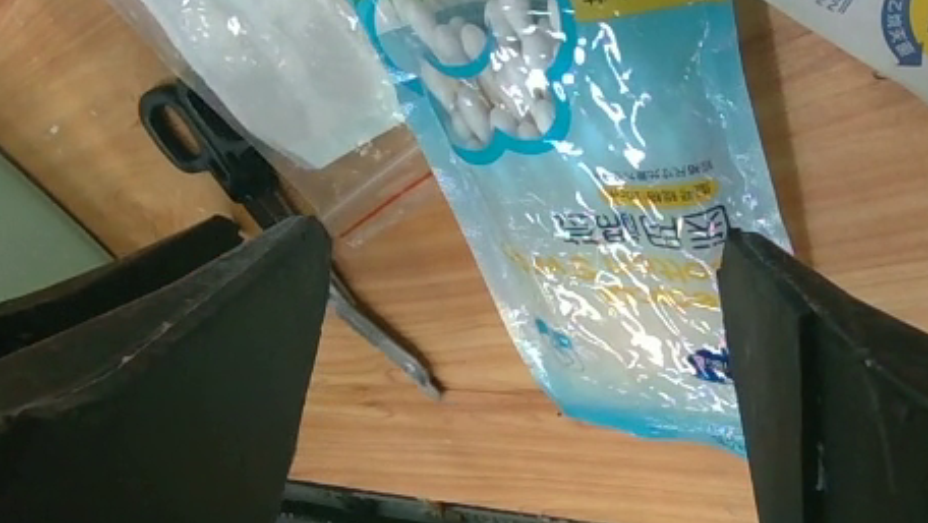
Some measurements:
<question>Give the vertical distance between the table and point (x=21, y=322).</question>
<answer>Measured up from the table, point (x=21, y=322) is at 0.077 m.</answer>
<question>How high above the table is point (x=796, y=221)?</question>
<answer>Relative to the table, the height of point (x=796, y=221) is 0.000 m.</answer>
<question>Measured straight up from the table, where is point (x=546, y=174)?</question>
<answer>Point (x=546, y=174) is 0.016 m above the table.</answer>
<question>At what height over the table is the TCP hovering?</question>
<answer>To bring its tips level with the table, the hand must descend 0.058 m.</answer>
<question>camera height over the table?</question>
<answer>The camera is 0.148 m above the table.</answer>
